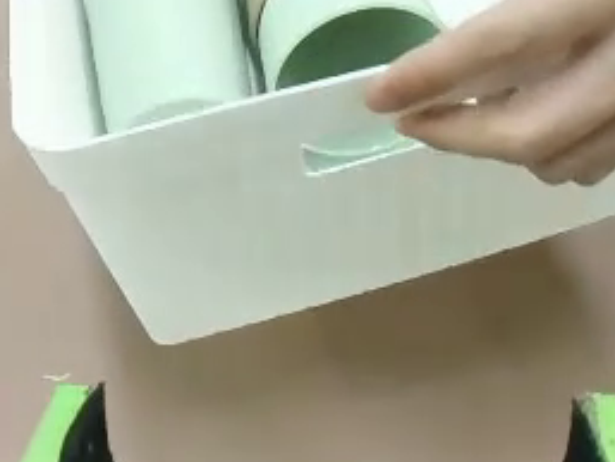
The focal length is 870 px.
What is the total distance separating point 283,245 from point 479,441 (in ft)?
0.593

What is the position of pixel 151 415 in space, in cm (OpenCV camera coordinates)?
(-8.8, 10.7, 47.9)

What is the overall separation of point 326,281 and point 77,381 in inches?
7.28

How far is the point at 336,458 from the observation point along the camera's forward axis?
0.461m

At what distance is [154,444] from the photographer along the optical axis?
1.541 ft

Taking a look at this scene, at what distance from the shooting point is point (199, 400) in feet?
1.588

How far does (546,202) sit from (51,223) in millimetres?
330

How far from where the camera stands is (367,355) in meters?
0.498

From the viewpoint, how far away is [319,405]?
1.575 feet

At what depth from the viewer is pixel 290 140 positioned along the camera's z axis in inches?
12.30

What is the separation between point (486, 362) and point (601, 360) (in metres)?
0.070

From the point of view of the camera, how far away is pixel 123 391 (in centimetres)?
48.9

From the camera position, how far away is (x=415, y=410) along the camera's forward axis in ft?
1.561

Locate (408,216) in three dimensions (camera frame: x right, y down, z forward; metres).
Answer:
(0.044, -0.006, 0.374)

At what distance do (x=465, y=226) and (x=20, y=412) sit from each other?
28.0 centimetres

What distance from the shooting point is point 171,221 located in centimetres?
33.2

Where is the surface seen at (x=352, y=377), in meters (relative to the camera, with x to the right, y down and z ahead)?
(0.026, 0.084, 0.489)
